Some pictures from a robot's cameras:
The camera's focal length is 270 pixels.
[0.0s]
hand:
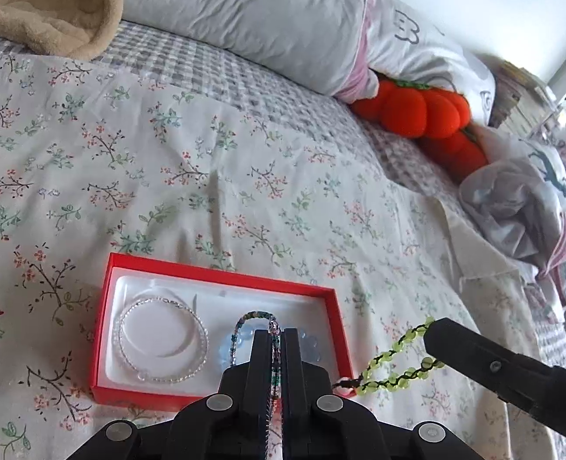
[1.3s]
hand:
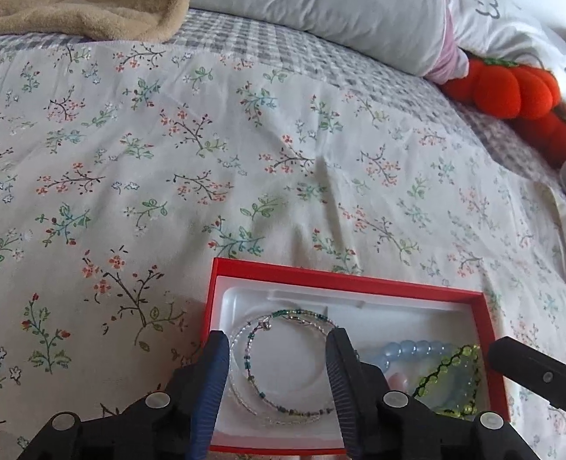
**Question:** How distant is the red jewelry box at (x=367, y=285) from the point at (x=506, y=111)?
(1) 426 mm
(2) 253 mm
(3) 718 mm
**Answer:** (3) 718 mm

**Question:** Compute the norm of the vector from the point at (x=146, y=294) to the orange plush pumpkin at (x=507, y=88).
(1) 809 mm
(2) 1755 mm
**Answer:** (1) 809 mm

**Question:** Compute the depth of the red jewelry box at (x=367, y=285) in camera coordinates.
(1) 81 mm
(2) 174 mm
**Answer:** (2) 174 mm

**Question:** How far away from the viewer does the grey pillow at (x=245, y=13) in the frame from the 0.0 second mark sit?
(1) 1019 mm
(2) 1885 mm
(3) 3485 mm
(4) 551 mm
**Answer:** (4) 551 mm

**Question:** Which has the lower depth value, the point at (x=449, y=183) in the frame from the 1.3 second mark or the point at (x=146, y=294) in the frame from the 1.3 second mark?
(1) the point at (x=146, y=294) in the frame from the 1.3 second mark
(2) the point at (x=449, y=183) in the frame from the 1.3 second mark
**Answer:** (1) the point at (x=146, y=294) in the frame from the 1.3 second mark

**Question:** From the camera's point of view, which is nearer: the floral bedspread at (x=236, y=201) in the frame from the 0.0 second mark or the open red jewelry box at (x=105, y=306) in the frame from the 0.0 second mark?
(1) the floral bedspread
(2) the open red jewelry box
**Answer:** (2) the open red jewelry box

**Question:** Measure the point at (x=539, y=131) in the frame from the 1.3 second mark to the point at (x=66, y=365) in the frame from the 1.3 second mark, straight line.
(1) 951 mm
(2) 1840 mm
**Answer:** (1) 951 mm

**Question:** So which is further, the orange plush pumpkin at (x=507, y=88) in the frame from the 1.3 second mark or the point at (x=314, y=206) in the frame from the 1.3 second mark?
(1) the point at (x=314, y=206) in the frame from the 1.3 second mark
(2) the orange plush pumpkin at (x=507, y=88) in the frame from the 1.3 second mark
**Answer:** (2) the orange plush pumpkin at (x=507, y=88) in the frame from the 1.3 second mark

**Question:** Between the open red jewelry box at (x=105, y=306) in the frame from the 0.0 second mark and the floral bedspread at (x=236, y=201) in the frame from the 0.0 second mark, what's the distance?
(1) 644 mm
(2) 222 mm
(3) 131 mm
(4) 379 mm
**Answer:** (2) 222 mm

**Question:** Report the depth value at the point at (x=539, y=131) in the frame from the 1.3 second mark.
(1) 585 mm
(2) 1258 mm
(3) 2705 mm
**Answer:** (1) 585 mm

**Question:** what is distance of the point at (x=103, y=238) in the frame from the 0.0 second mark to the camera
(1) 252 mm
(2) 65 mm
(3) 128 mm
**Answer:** (1) 252 mm

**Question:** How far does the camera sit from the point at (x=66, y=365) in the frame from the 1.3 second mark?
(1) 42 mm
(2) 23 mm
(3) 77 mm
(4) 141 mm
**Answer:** (4) 141 mm

